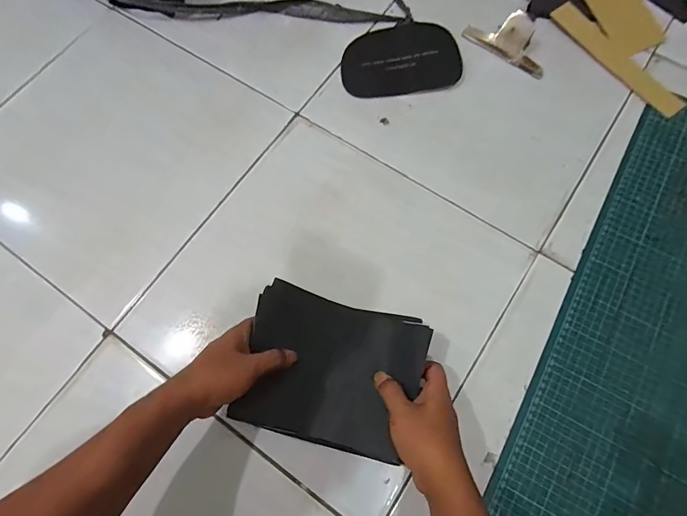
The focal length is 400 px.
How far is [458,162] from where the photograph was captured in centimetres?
58.6

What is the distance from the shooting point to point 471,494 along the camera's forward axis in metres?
0.320

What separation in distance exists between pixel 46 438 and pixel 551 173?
0.738 metres

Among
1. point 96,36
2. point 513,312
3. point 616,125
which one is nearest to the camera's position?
point 513,312

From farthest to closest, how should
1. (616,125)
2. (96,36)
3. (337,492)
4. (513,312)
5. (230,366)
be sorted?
(96,36) → (616,125) → (513,312) → (337,492) → (230,366)

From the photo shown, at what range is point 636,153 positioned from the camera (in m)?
0.567

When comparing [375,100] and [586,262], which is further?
[375,100]

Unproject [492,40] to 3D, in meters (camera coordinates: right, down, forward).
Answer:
(0.238, -0.345, 0.634)

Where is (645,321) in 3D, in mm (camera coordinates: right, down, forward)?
(374, 79, 493)

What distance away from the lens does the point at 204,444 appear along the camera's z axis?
18.38 inches

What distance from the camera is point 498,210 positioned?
0.561 meters

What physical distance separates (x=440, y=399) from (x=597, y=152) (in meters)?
0.435

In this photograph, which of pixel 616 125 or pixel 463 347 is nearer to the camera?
pixel 463 347

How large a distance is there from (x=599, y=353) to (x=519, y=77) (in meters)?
0.418

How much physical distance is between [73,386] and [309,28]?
2.056ft

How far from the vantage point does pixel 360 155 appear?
578 mm

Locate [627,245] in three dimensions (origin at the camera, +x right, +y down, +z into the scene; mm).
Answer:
(374, -16, 524)

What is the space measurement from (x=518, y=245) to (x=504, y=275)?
4.9cm

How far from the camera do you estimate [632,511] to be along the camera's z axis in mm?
428

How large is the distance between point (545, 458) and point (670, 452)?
0.458 feet

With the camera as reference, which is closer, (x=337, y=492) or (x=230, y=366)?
(x=230, y=366)

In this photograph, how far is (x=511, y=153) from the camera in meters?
0.581

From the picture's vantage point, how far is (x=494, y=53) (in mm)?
625
